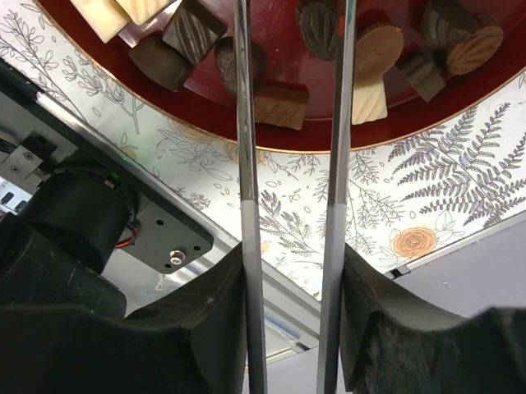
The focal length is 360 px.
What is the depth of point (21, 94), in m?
0.23
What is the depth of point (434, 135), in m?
0.25
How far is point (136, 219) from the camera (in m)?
0.29
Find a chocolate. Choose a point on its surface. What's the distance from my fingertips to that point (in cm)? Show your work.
Where the fingertips would meet: at (294, 244), depth ≈ 14.9 cm
Chocolate: at (160, 61), depth ≈ 19.0 cm
Forward = object depth - fingertip depth = 19.0 - 14.9 = 4.1 cm
Right of the fingertips ≈ -7.2 cm
Down from the fingertips ≈ -9.3 cm
Straight-line distance = sqrt(forward^2 + right^2 + down^2) = sqrt(4.1^2 + (-7.2)^2 + (-9.3)^2) = 12.5 cm
